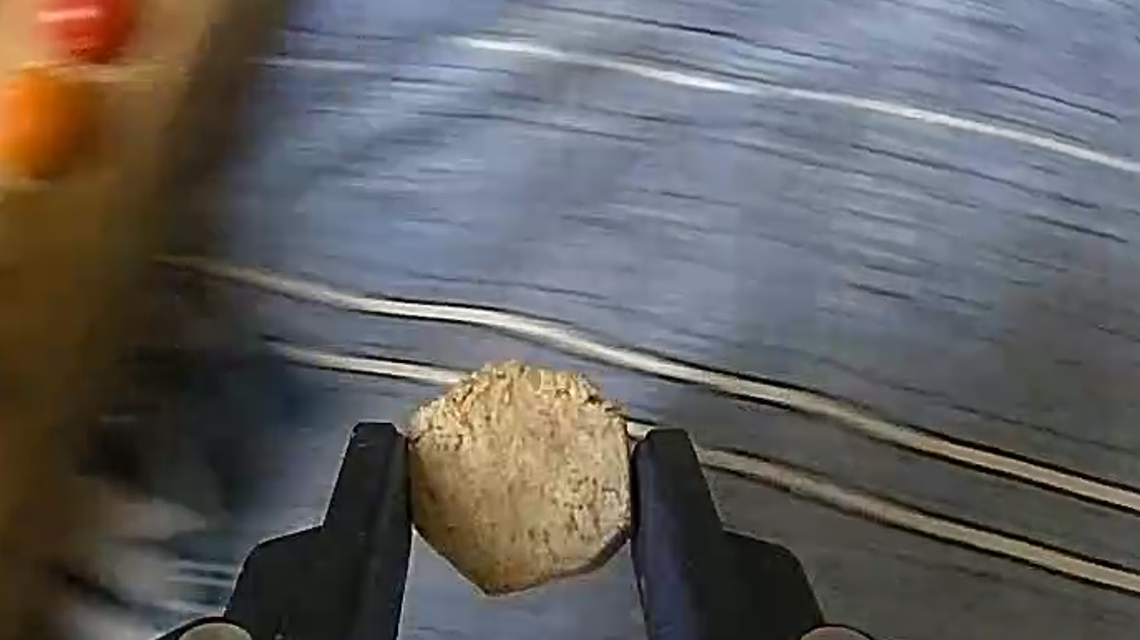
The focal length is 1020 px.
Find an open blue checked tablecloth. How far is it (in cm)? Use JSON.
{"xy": [858, 75], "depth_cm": 21.8}
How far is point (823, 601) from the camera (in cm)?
16.4
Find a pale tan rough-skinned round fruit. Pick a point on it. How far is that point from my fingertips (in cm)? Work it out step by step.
Where the fingertips would meet: pixel (516, 471), depth: about 12.9 cm
Pale tan rough-skinned round fruit: pixel (518, 498), depth: about 11.3 cm
Ahead = object depth - fingertip depth = 11.3 - 12.9 = -1.6 cm
Right of the fingertips: about 0.0 cm
Down from the fingertips: about -0.1 cm
Distance = sqrt(ahead^2 + right^2 + down^2) = sqrt((-1.6)^2 + 0.0^2 + (-0.1)^2) = 1.6 cm
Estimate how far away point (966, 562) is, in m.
0.16
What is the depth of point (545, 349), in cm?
20.6
